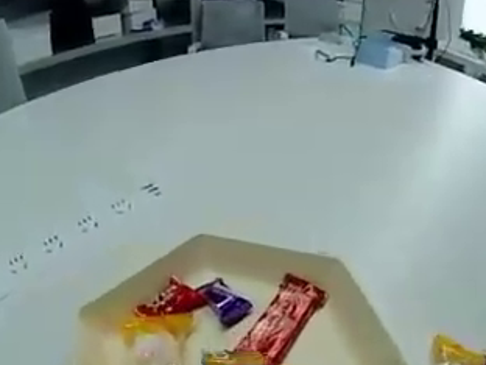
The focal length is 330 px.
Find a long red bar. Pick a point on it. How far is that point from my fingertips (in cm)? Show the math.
Where the fingertips would meet: pixel (218, 357), depth: about 12.4 cm
Long red bar: pixel (281, 320), depth: about 21.0 cm
Ahead = object depth - fingertip depth = 21.0 - 12.4 = 8.6 cm
Right of the fingertips: about 4.0 cm
Down from the fingertips: about 0.9 cm
Straight-line distance = sqrt(ahead^2 + right^2 + down^2) = sqrt(8.6^2 + 4.0^2 + 0.9^2) = 9.5 cm
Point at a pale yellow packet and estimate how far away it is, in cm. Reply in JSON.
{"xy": [156, 348], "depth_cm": 19.0}
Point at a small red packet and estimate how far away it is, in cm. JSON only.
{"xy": [170, 300], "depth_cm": 22.4}
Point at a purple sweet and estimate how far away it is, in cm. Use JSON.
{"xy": [228, 303], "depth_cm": 22.8}
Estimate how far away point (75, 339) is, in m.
0.187
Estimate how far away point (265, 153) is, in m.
0.420
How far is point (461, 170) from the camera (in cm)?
40.9
